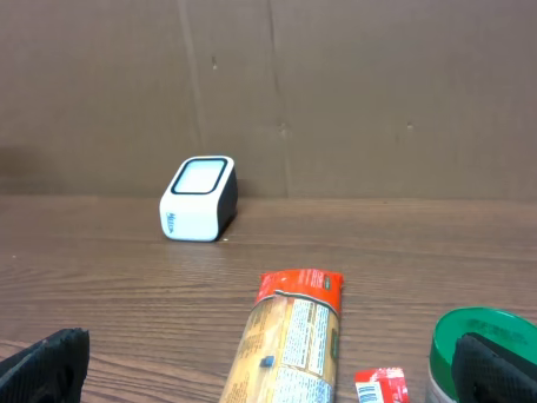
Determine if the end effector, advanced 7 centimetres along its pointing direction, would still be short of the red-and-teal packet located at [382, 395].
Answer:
Yes
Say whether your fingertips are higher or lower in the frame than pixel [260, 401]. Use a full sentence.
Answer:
The fingertips are higher in the frame.
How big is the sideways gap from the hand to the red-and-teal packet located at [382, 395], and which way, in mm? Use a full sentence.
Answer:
Compared with the fingertips, the red-and-teal packet located at [382, 395] sits off to the side by 71 millimetres to the right.
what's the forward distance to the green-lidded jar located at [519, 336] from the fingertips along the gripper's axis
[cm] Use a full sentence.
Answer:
The forward offset of the green-lidded jar located at [519, 336] from the gripper's fingertips along the gripper's axis is 10.1 centimetres.
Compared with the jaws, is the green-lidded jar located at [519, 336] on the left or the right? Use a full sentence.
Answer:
With respect to the fingers, the green-lidded jar located at [519, 336] is located on the right.
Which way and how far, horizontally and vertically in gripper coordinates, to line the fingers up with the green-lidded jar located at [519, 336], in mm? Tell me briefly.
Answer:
Move 145 millimetres to the right and 88 millimetres down.
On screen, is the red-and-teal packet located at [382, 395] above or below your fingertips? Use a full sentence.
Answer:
In the photo, the red-and-teal packet located at [382, 395] is below the fingertips.
